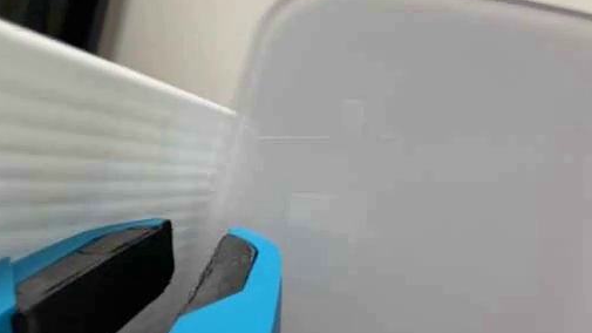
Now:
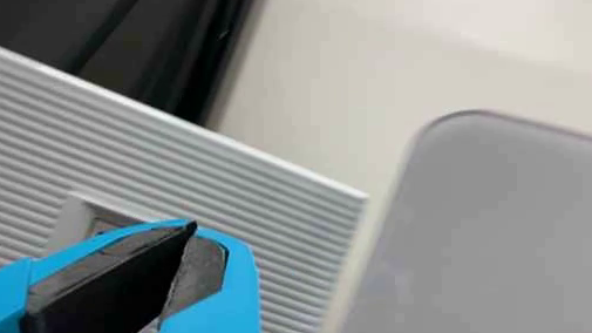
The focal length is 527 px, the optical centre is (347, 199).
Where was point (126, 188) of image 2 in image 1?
out of view
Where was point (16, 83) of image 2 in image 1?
out of view
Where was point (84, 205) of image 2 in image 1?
out of view
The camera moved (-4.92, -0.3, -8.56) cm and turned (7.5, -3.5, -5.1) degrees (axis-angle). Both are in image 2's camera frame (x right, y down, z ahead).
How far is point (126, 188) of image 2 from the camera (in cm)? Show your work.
In image 1: out of view, so can't triangulate
Estimated depth ≈ 39.0 cm
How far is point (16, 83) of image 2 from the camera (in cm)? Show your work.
In image 1: out of view, so can't triangulate
Estimated depth ≈ 37.0 cm
